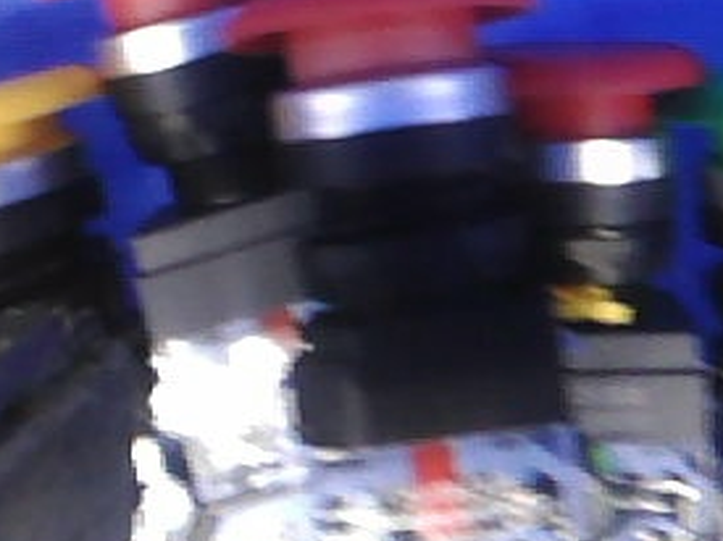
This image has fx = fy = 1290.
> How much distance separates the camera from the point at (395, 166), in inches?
6.0 in
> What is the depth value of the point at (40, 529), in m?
0.096 m
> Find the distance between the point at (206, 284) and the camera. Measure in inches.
6.9 in
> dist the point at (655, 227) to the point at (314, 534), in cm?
6.0 cm
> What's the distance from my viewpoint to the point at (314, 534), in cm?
15.4 cm
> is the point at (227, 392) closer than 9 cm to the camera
No
